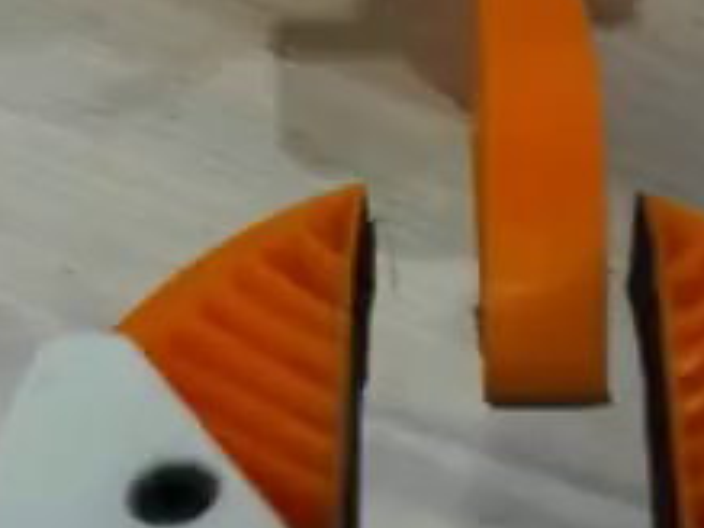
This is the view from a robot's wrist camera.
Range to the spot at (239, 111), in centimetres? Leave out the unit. 26.1
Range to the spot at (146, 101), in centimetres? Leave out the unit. 26.1
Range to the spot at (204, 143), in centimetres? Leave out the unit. 26.6
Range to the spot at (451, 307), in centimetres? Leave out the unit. 29.0
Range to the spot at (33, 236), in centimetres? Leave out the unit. 28.3
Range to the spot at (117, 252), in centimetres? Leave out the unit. 28.5
